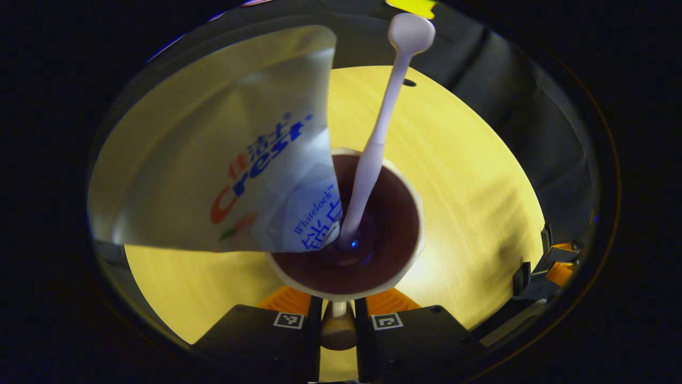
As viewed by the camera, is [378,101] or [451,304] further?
[378,101]

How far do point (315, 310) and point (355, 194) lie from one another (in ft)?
0.249

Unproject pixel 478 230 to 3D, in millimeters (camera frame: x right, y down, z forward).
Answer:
(203, 57, 185)

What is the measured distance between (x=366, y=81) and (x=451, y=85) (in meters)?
0.435

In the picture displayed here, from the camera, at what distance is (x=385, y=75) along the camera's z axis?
0.340 metres

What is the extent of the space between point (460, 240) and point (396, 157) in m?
0.166

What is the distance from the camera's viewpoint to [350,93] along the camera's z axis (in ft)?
0.984

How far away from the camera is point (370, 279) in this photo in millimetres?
82

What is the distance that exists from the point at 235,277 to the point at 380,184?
228 millimetres

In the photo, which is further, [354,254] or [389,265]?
[354,254]

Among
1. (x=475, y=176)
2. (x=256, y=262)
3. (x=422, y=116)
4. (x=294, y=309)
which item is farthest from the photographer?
(x=422, y=116)

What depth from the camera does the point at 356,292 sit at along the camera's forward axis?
0.069 m

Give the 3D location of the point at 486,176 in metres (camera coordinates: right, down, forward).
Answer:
(0.261, -0.040, 0.221)

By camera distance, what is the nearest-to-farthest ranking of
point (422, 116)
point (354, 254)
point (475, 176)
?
1. point (354, 254)
2. point (475, 176)
3. point (422, 116)

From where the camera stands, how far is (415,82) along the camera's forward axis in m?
0.321

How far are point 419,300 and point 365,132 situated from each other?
0.959 ft

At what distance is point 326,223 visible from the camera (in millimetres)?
64

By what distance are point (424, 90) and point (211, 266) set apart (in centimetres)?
58.6

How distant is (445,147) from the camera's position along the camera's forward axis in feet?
0.793

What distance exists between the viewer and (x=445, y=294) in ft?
0.519

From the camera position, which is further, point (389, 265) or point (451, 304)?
point (451, 304)

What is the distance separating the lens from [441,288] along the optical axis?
0.539ft

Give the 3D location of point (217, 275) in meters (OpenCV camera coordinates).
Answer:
(-0.179, 0.130, 0.173)
